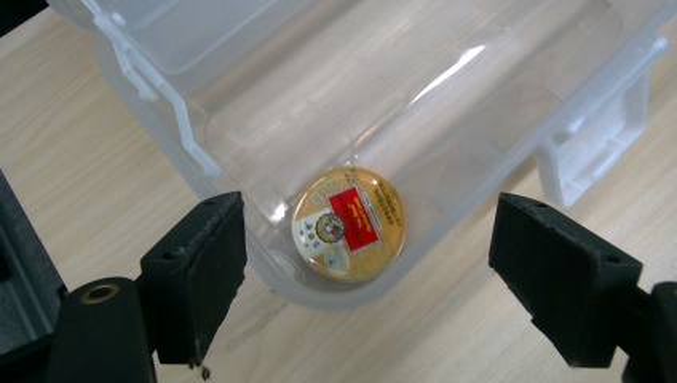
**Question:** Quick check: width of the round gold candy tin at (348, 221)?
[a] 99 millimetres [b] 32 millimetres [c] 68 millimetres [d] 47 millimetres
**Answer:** c

